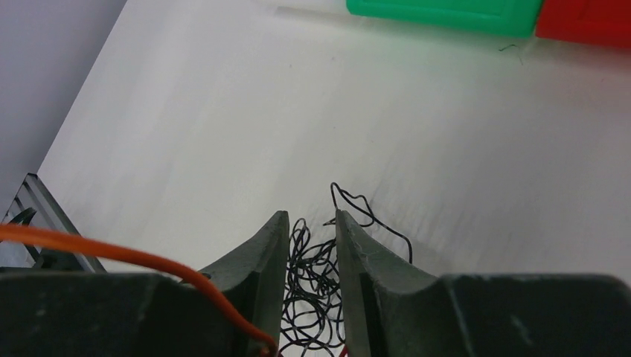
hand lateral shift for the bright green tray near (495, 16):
95 mm to the right
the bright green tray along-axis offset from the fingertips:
87 mm
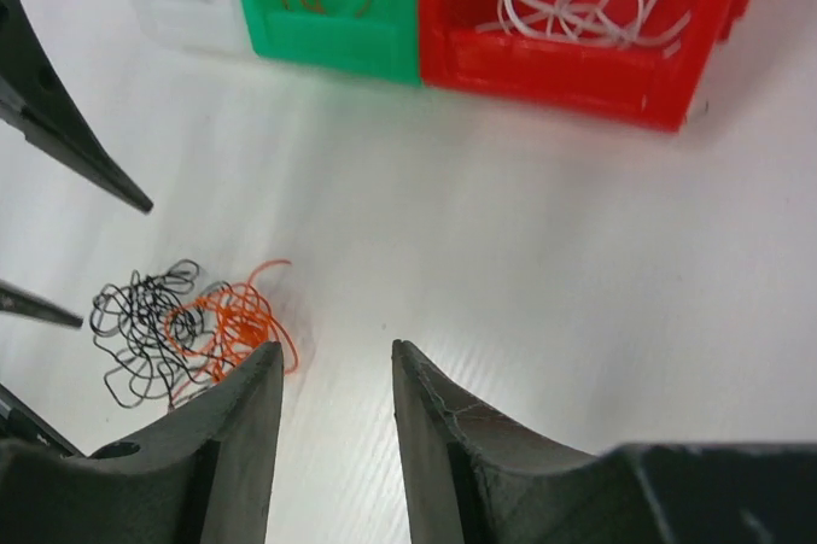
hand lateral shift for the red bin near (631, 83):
117 mm to the right
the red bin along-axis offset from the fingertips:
112 mm
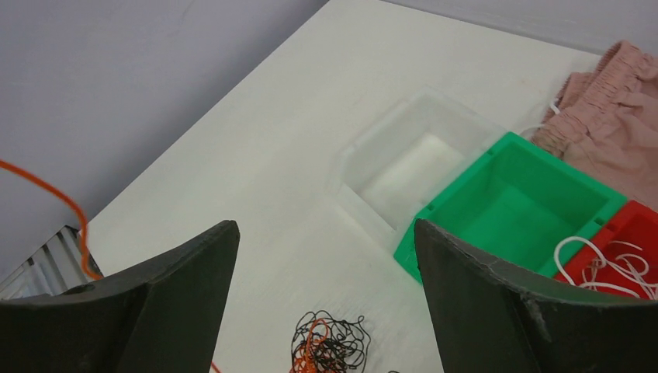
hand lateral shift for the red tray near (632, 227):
275 mm to the right
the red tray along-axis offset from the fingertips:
80 mm
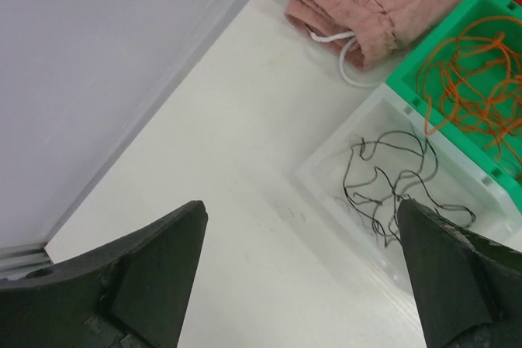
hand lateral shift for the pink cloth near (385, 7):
84 mm to the right
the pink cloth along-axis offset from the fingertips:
252 mm
